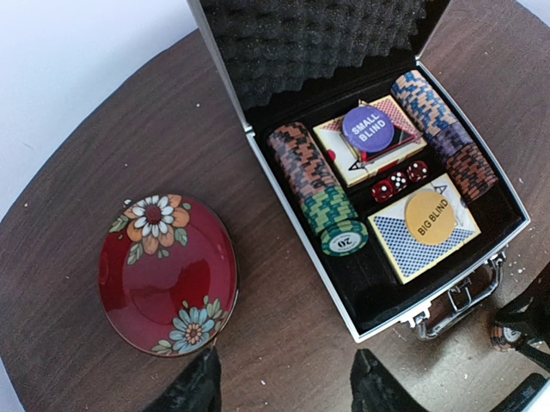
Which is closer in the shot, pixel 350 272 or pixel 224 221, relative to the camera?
pixel 350 272

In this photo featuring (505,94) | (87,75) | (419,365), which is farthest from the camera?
(87,75)

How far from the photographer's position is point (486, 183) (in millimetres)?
213

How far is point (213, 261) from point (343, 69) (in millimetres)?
220

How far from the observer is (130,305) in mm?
252

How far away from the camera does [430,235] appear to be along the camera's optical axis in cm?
22.1

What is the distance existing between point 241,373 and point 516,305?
0.256 metres

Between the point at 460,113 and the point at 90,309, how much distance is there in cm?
44.8

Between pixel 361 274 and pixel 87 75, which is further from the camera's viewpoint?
pixel 87 75

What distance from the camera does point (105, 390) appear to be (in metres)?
0.242

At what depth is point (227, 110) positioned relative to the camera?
307 mm

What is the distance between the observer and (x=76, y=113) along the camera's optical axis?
12.84 inches

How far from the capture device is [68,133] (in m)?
0.336

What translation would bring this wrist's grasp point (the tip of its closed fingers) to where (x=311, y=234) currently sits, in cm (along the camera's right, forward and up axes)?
(2.3, 14.0, 3.6)

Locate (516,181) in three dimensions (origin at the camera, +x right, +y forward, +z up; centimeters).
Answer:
(26.1, 24.9, 3.6)

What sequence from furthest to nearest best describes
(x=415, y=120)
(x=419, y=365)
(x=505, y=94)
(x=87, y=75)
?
(x=87, y=75), (x=505, y=94), (x=415, y=120), (x=419, y=365)

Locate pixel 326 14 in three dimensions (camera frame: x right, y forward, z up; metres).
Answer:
(0.030, 0.166, 0.138)

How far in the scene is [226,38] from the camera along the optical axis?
0.496 ft

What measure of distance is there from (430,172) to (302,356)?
0.206 m

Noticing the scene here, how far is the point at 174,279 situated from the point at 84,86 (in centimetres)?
29.5

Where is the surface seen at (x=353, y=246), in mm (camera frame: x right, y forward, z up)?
(60, 238, -28)

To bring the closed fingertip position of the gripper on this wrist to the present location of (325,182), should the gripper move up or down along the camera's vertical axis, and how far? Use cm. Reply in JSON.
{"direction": "up", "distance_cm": 7.8}

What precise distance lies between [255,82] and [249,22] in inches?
2.68

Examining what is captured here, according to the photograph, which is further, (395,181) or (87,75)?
(87,75)

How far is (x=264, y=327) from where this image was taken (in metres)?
0.245

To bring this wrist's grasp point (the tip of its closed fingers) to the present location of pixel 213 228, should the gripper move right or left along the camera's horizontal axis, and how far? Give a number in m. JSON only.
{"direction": "left", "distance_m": 0.063}

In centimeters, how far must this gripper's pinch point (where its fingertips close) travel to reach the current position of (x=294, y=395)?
17.3
